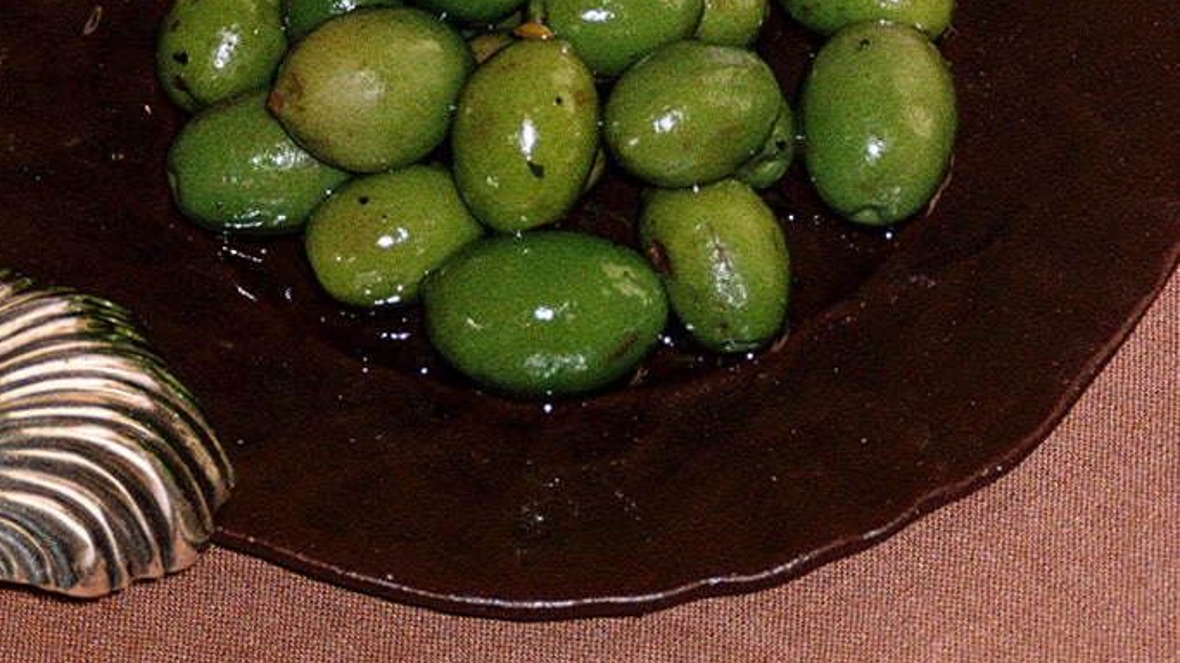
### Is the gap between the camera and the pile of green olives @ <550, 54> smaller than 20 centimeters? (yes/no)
No

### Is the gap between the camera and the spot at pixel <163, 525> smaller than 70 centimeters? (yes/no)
Yes

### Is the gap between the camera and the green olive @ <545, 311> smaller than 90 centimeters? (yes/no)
Yes

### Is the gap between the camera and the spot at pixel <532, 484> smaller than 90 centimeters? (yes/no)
Yes

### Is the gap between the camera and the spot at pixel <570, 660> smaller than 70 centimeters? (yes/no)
Yes

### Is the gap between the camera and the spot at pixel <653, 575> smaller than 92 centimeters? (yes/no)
Yes

